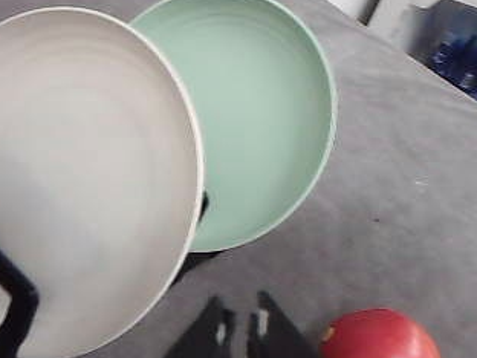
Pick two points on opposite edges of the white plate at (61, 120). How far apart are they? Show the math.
Real size ≈ 19.9 cm
Edges: (19, 15), (140, 317)
Size in the image = √((140 − 19)² + (317 − 15)²) = 325 px
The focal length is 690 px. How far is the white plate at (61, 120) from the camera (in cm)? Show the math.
Depth = focal length × real size / size in the image = 690 × 19.9 / 325 = 42.2 cm
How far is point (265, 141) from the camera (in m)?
0.526
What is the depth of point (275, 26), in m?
0.526
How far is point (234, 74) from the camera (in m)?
0.541
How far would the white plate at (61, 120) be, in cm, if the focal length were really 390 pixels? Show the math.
Depth = focal length × real size / size in the image = 390 × 19.9 / 325 = 23.9 cm
